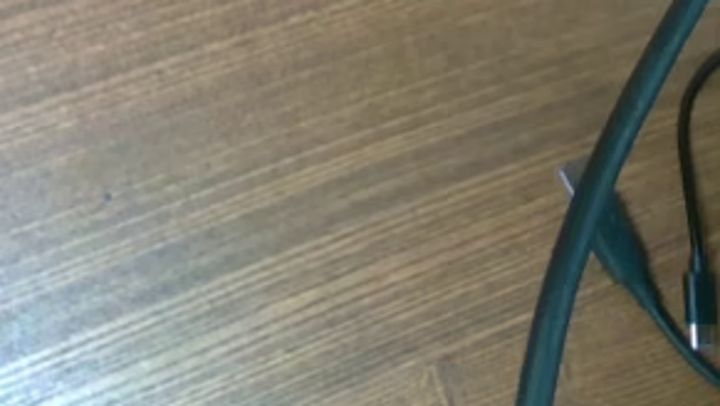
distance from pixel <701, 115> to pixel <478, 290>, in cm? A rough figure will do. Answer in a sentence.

The straight-line distance between pixel <701, 115> and pixel <478, 290> is 9 cm.

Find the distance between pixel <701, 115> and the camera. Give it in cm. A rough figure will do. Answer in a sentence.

Looking through the camera, pixel <701, 115> is about 24 cm away.

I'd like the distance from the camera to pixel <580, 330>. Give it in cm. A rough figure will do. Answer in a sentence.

The camera is separated from pixel <580, 330> by 23 cm.

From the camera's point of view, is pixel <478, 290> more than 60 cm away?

No

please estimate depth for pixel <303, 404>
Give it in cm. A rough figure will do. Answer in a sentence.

The estimated depth of pixel <303, 404> from the camera is 23 cm.

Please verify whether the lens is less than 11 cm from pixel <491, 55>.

No

